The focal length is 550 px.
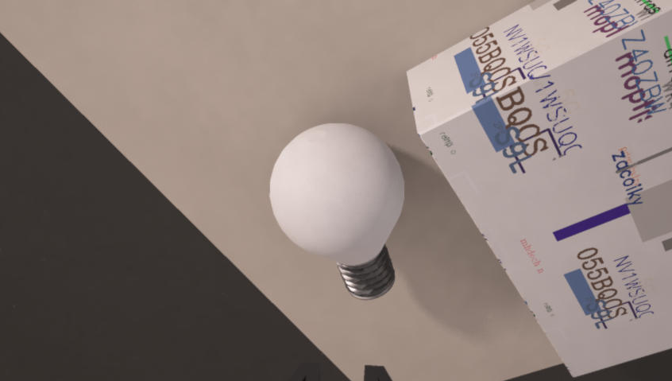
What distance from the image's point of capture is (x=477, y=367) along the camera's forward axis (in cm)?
36.9

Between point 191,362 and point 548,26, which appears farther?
point 191,362

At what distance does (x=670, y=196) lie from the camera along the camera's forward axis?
0.212 m

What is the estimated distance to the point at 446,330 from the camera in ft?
1.132

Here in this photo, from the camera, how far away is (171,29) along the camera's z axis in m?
0.228

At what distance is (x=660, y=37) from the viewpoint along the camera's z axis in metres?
0.173

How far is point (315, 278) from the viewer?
1.045 ft

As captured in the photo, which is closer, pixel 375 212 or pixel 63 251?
pixel 375 212

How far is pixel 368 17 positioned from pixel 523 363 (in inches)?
10.15

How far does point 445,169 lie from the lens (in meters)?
0.206

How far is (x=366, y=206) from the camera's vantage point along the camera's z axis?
0.215m

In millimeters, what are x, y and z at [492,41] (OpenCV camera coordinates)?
(61, -57, 213)

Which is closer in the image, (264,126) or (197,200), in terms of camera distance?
(264,126)

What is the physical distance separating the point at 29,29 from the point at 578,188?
23.1 cm

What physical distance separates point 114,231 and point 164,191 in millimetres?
44

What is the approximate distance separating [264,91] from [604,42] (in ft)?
0.448

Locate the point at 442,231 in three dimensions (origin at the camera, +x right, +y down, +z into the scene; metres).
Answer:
(0.057, 0.022, 0.294)
